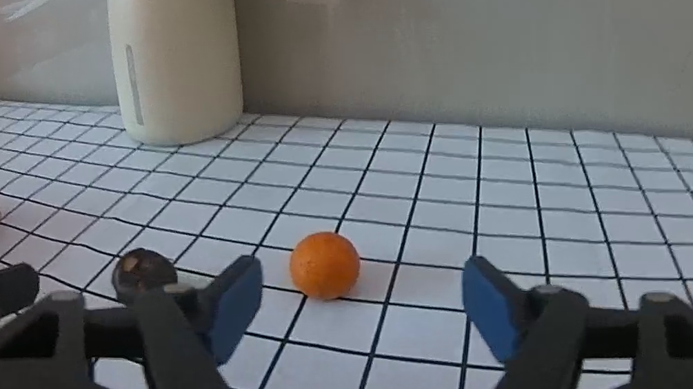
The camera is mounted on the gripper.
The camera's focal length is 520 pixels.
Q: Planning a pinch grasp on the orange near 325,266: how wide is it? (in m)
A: 0.038
